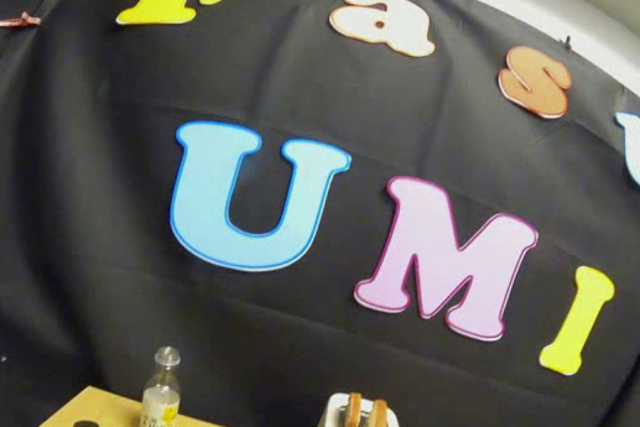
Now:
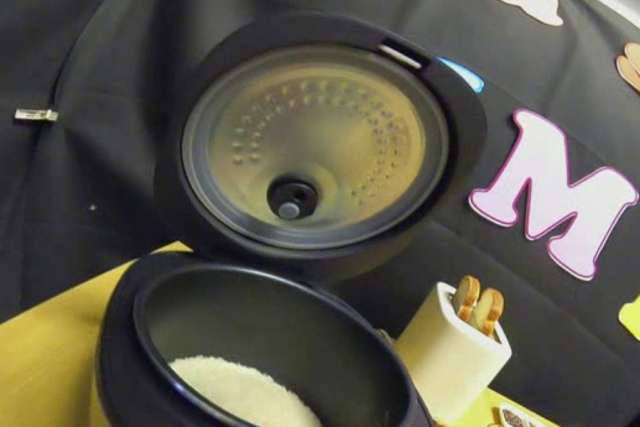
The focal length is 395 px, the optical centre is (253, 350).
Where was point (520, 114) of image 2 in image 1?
[394, 183]
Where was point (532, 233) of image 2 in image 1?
[427, 311]
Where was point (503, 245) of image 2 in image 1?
[399, 331]
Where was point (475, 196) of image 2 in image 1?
[361, 289]
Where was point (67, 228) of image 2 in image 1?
out of view
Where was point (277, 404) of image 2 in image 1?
out of view
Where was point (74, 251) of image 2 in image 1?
out of view
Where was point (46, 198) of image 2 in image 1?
out of view
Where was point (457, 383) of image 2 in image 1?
out of view
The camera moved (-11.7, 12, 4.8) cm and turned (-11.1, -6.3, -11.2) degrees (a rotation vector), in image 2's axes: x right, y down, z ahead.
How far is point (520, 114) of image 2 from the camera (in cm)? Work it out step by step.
Same point in image 1: (394, 183)
Lens distortion: too large to triangulate
Depth ~ 49.8 cm
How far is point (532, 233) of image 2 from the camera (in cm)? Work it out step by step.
Same point in image 1: (427, 311)
Lens distortion: too large to triangulate
Depth ~ 61.8 cm
